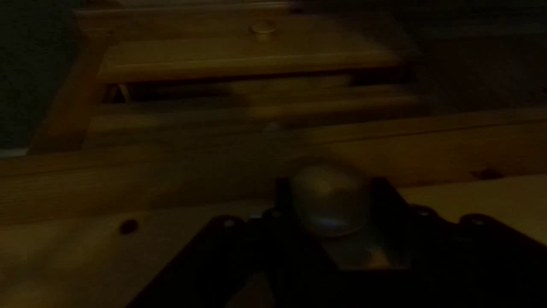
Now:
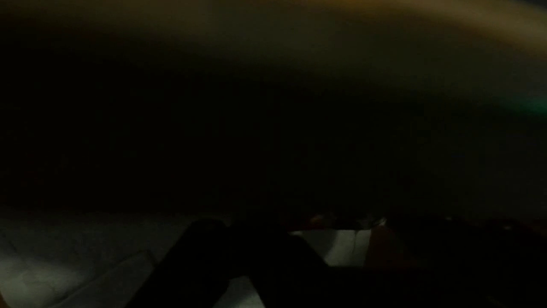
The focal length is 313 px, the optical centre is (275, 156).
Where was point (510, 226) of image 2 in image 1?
on the gripper
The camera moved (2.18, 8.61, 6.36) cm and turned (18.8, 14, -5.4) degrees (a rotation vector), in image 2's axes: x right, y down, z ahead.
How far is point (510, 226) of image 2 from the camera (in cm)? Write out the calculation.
Same point in image 1: it moves with the camera, so can't triangulate
Depth by eye ≈ 11.4 cm
